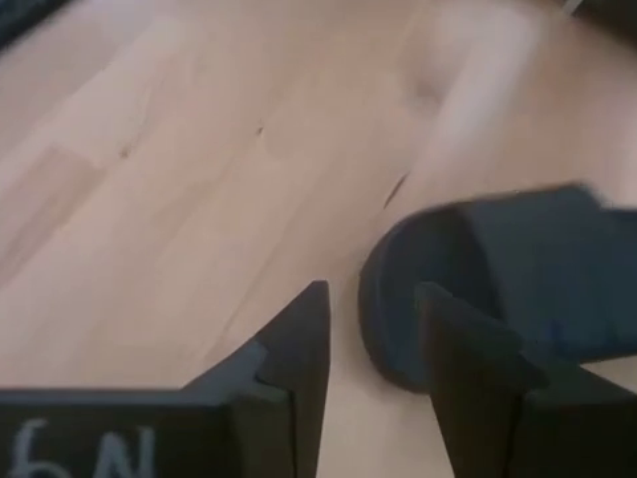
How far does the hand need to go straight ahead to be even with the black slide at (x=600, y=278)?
9.4 cm.
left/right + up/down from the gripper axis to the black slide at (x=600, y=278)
12.6 cm to the right; 3.8 cm down.
